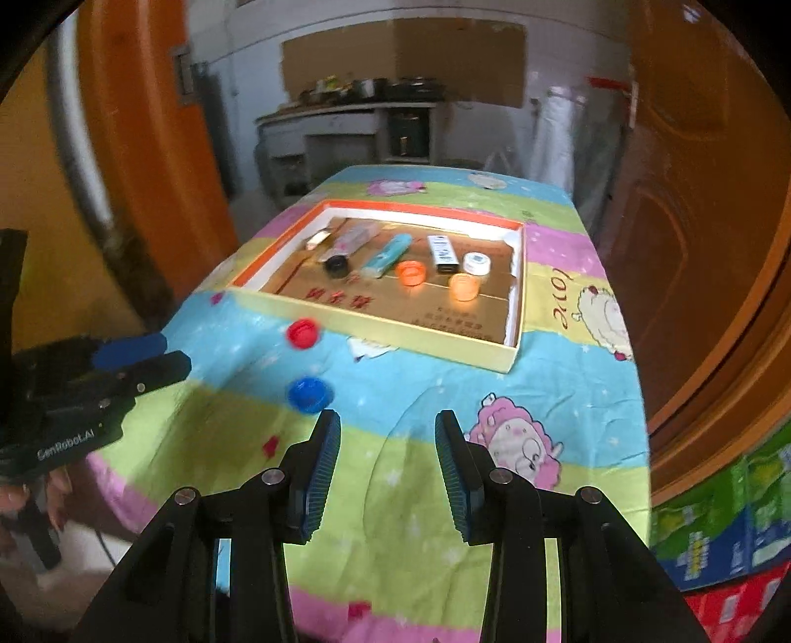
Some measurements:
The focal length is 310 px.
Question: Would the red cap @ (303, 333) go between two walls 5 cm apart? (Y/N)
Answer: Y

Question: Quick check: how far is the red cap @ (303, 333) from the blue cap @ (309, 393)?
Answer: 6.7 cm

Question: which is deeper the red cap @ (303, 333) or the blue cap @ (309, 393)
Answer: The red cap

